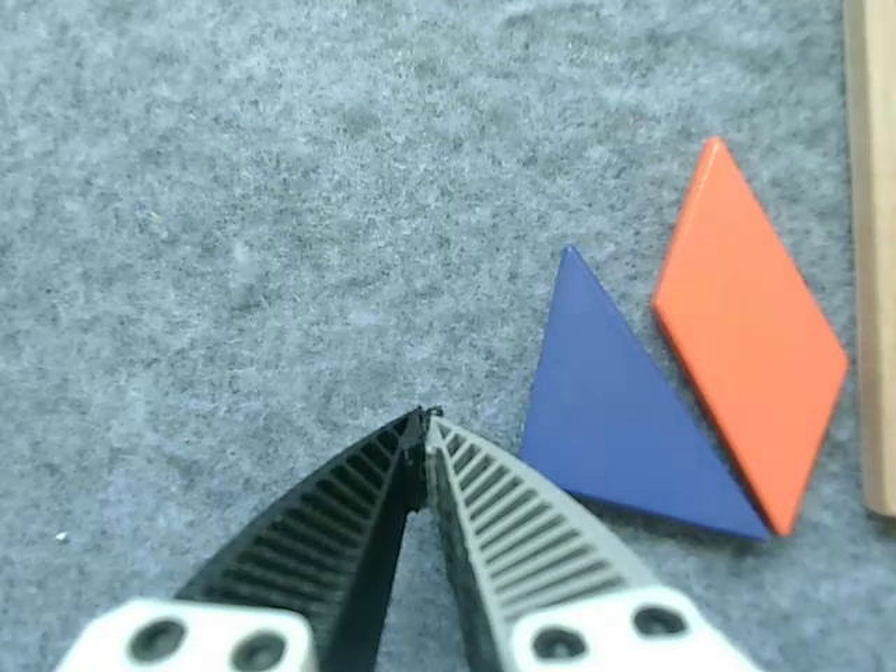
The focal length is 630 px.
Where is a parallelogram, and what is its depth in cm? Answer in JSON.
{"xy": [751, 329], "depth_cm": 11.5}
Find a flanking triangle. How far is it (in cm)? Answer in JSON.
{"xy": [616, 415], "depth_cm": 11.7}
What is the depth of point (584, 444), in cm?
11.8
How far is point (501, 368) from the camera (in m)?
0.130
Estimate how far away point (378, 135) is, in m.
0.136
